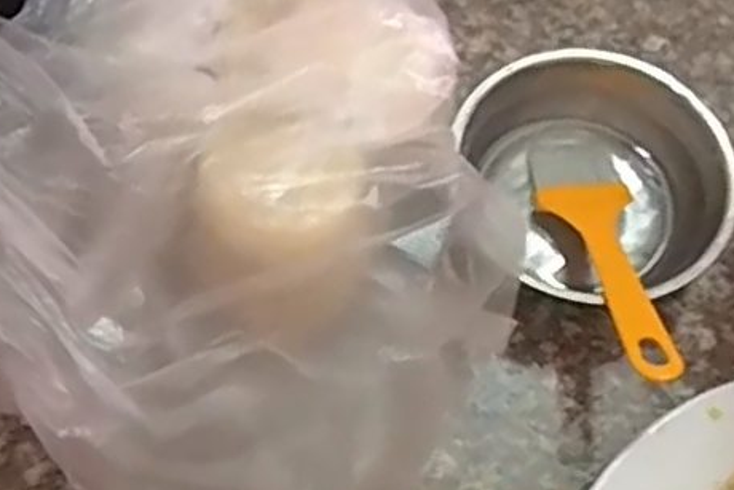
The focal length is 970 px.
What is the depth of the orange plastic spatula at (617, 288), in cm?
39.4
